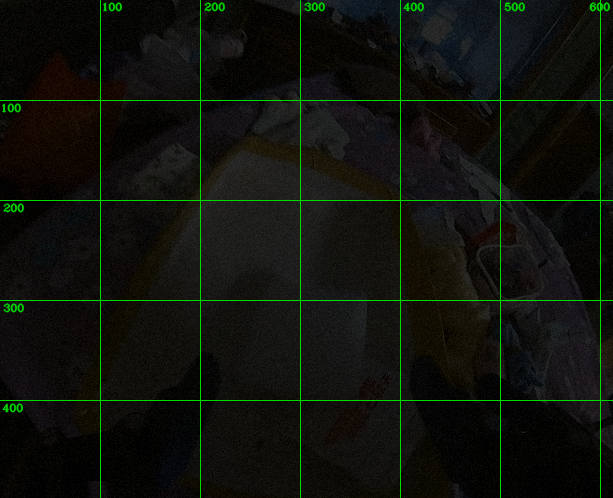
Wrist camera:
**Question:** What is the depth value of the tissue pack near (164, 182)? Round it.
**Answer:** It's about 0.22 meters away.

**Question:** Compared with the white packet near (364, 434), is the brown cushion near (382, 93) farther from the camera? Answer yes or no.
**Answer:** Yes.

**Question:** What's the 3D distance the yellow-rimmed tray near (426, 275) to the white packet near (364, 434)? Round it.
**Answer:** I'd say 0.14 meters.

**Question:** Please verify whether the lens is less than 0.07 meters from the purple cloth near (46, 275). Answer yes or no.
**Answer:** No.

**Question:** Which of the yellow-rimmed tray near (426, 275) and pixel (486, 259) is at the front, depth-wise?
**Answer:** The yellow-rimmed tray near (426, 275) sits closer.

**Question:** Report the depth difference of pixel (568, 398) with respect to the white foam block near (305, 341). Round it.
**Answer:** Around 0.13 meters, I think.

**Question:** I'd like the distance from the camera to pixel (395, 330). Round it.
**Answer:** I'd estimate 0.24 meters.

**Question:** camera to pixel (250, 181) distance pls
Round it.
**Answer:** 0.30 meters from the camera.

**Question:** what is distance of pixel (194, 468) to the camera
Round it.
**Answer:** 0.12 meters, roughly.

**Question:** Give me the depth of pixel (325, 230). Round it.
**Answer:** Pixel (325, 230) sits about 0.30 meters away.

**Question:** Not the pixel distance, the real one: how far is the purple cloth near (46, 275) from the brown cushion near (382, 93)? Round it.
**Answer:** I get 0.68 meters.

